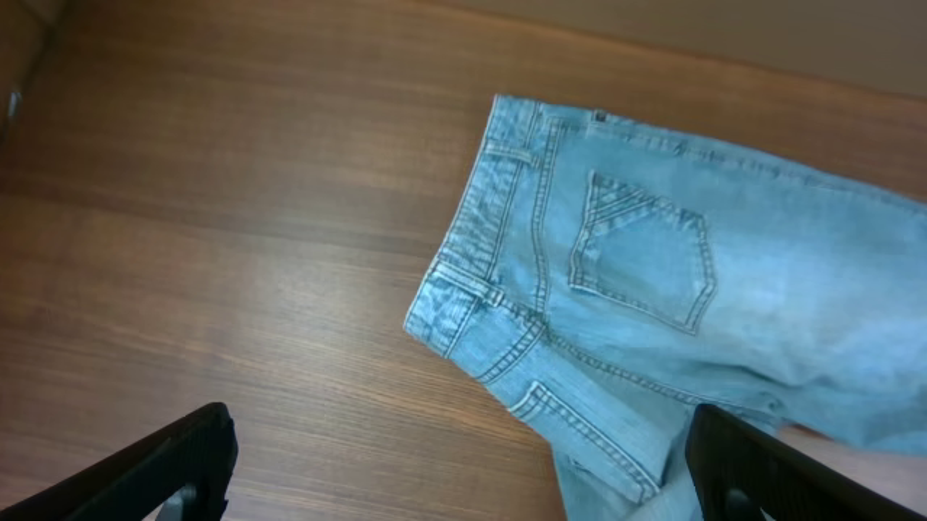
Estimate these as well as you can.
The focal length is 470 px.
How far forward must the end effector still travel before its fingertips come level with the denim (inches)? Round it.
About 11 inches.
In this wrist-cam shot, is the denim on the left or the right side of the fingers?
Right.
